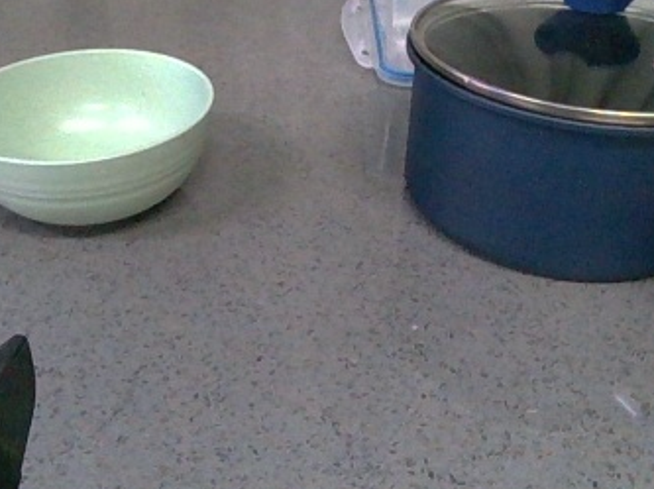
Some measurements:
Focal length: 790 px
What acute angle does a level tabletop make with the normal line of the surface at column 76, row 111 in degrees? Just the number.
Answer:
29
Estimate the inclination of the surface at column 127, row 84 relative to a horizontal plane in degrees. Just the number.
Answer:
74
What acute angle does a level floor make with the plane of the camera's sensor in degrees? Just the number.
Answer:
54
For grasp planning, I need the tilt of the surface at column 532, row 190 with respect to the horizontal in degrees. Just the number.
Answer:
86
